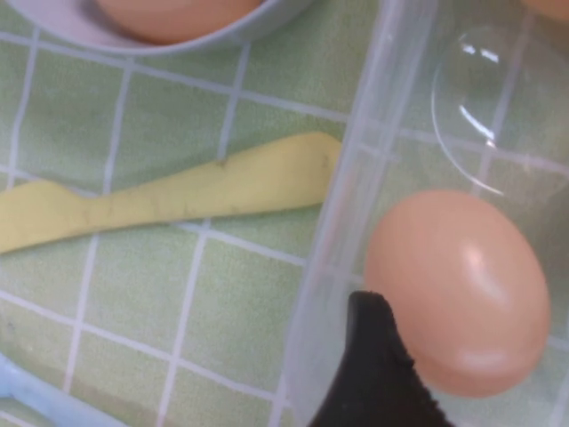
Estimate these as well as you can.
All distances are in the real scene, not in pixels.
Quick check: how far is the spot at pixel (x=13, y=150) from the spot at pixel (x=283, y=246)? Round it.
roughly 11 centimeters
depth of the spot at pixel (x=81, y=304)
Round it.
roughly 20 centimeters
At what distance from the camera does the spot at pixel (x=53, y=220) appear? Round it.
roughly 20 centimeters
